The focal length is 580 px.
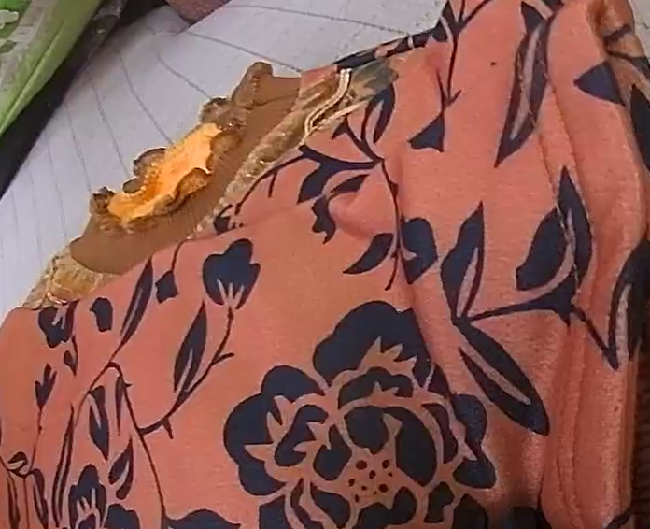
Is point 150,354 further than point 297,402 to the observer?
Yes

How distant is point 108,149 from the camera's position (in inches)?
16.14

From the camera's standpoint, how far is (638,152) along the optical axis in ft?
0.266

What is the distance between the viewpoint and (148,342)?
0.190 metres

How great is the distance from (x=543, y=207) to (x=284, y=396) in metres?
0.079

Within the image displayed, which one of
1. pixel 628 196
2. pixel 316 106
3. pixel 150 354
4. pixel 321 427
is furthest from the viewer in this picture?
pixel 316 106

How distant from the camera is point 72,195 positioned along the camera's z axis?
41.6 centimetres

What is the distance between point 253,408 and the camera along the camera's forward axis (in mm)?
146

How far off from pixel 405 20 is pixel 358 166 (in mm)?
102

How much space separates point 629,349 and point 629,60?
55 millimetres

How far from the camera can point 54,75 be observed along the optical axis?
525 millimetres

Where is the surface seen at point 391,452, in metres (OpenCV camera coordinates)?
(0.014, 0.040, 0.118)

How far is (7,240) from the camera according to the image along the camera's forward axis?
0.496 m

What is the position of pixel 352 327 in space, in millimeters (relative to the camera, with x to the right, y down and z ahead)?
(7, 15, 137)

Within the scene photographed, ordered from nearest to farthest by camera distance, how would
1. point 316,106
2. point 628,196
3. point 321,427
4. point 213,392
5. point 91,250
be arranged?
point 628,196 → point 321,427 → point 213,392 → point 316,106 → point 91,250

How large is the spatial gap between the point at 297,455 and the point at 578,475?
0.073 meters

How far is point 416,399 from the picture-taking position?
0.119 meters

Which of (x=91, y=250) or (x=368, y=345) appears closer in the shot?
(x=368, y=345)

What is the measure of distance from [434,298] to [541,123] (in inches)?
1.62

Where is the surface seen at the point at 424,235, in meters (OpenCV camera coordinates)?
(0.021, -0.006, 0.124)

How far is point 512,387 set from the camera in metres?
0.097

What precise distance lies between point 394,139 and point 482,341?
0.072 m

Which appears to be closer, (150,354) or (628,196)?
(628,196)
